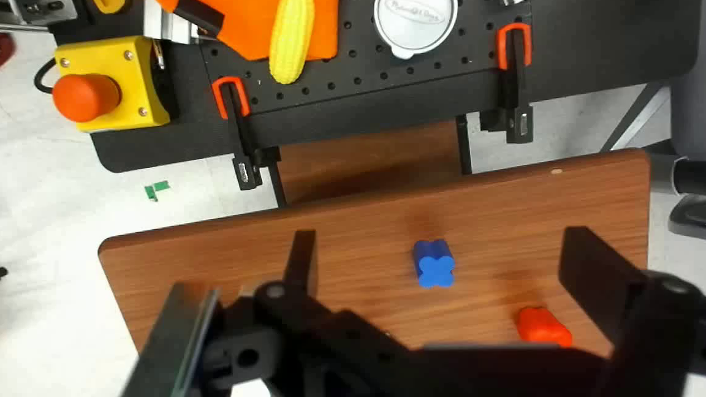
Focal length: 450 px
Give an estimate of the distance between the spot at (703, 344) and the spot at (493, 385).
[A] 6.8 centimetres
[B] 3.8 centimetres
[A]
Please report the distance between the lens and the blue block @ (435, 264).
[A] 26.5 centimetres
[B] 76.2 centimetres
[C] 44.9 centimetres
[C]
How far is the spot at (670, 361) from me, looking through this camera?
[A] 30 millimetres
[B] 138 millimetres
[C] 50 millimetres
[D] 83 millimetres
[D]
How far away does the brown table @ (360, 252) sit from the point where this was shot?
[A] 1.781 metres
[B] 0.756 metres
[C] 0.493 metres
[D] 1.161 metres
[C]
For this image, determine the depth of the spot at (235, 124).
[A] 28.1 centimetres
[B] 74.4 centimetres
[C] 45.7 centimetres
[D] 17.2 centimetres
[C]
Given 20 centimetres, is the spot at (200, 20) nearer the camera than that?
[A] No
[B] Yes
[A]
